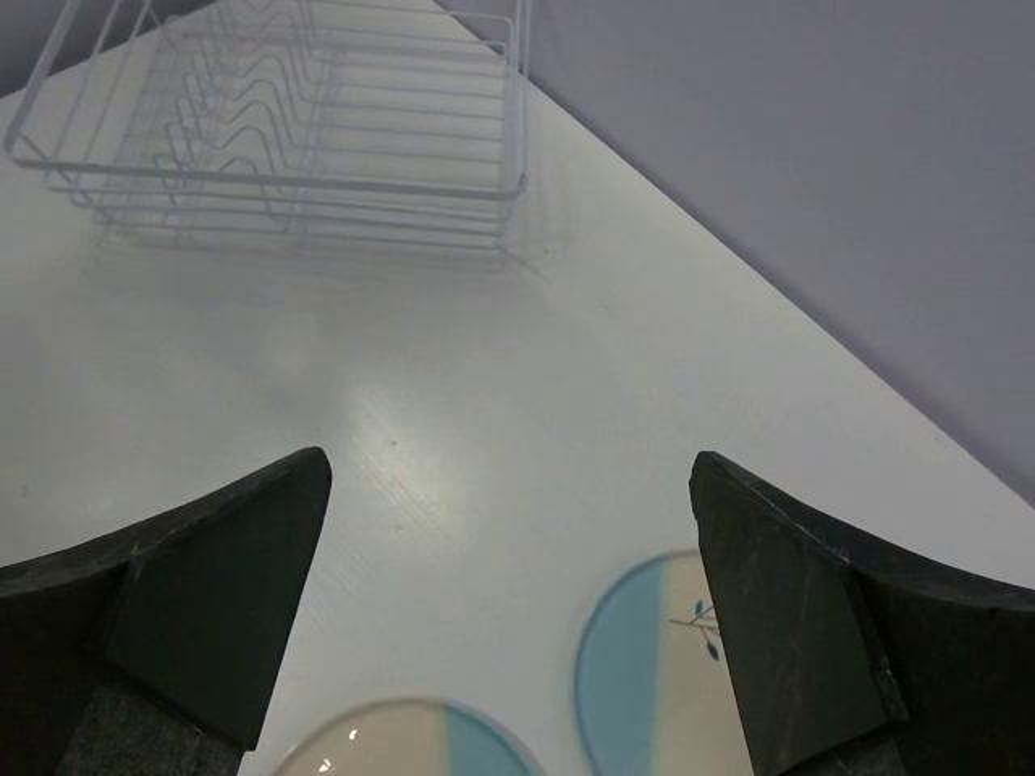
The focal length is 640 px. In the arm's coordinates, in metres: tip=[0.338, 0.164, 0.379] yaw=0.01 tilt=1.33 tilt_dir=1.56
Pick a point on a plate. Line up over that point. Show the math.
Plate: at (655, 704)
Where the gripper would land: (481, 620)
Gap right in the image ≈ 0.127 m
Gap up in the image ≈ -0.055 m
Image right, in the arm's axes = (cos(yaw), sin(yaw)) = (cos(0.01), sin(0.01)) = (1.000, 0.010)
Image up, in the arm's axes = (-sin(yaw), cos(yaw)) = (-0.010, 1.000)
Move = gap right * image right + gap up * image up = 0.127 * (1.000, 0.010) + (-0.055) * (-0.010, 1.000) = (0.128, -0.054) m
New position = tip + move = (0.338, 0.164) + (0.128, -0.054) = (0.466, 0.110) m
Length of the move = sqrt(0.128^2 + (-0.054)^2) = 0.139 m
Lined up to begin with (within 0.02 m)? 0.139 >= 0.02, so no
